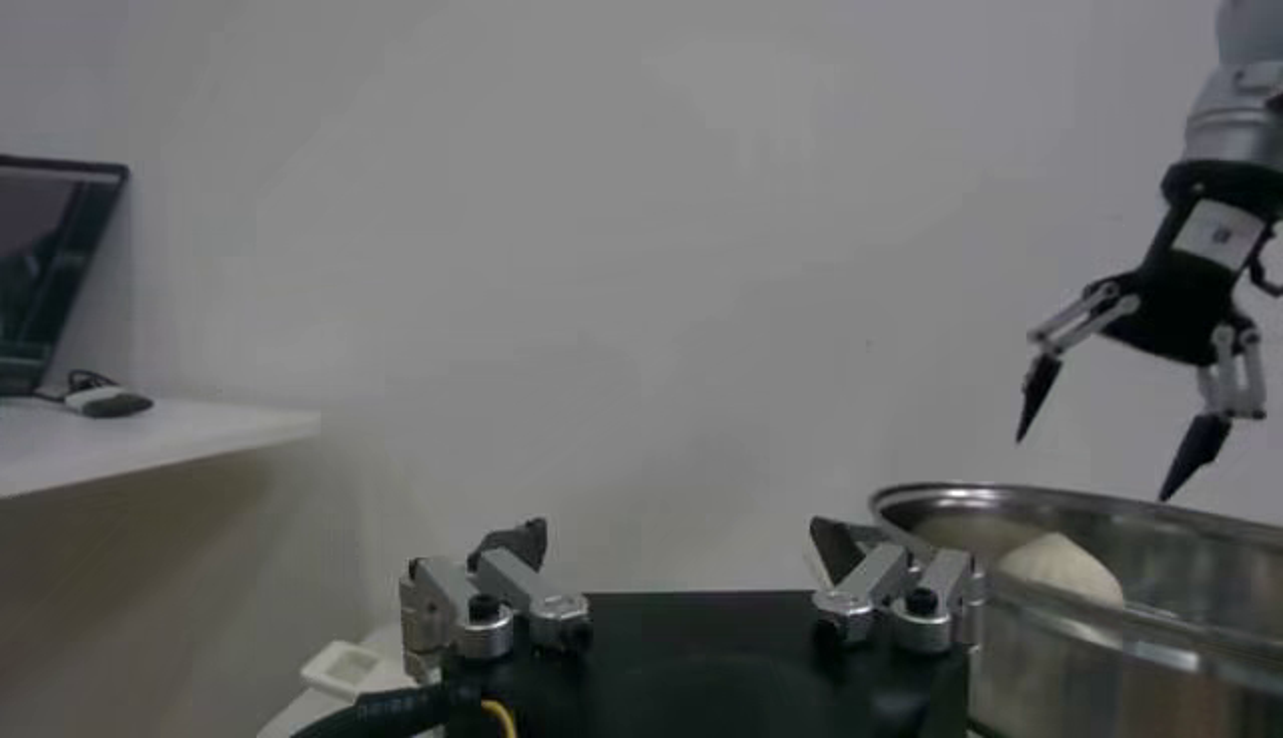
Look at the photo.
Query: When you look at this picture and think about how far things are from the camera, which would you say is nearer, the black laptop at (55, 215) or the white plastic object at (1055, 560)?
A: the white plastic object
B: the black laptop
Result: A
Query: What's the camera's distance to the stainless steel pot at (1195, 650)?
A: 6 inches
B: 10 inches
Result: B
